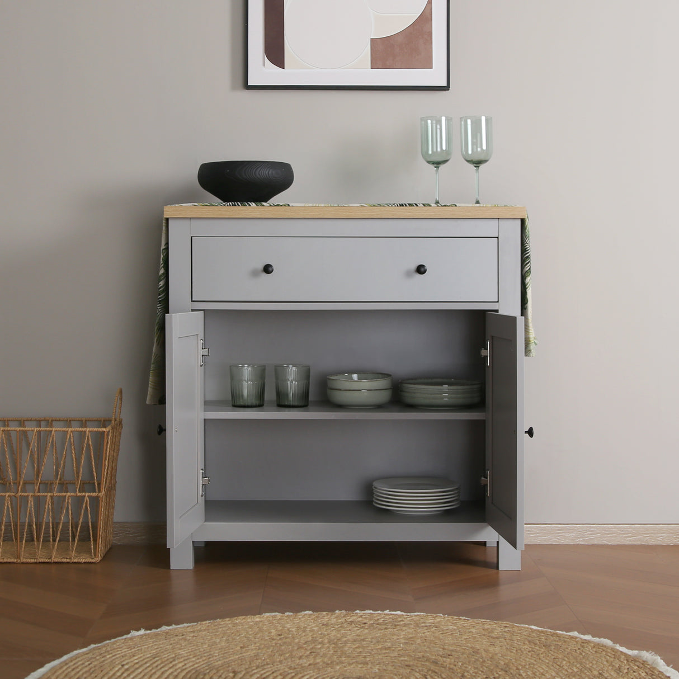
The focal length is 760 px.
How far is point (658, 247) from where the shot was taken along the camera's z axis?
246cm

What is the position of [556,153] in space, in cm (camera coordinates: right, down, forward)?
(70, -60, 245)

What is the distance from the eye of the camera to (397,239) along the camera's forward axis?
213 centimetres

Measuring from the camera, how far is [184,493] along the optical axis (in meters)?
2.03

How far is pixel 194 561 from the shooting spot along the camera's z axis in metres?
2.22

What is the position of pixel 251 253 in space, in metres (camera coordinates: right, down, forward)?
(-0.25, -0.24, 2.12)

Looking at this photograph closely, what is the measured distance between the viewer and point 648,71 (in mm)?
2438

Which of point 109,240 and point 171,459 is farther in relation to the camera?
point 109,240

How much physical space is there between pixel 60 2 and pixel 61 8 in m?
0.02

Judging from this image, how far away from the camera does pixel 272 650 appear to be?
154cm

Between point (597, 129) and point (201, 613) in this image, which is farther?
point (597, 129)

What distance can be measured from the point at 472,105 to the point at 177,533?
5.20ft

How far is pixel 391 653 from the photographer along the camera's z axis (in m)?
1.53

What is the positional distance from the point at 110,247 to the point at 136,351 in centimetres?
35

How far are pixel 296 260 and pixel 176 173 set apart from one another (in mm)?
614

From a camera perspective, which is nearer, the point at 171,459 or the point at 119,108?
the point at 171,459

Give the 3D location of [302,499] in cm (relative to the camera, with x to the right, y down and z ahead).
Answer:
(-12, 52, 246)

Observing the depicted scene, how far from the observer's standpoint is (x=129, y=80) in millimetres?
2434

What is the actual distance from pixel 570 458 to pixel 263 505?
101 cm

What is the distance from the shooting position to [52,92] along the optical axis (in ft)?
7.97

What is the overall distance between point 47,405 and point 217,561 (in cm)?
77
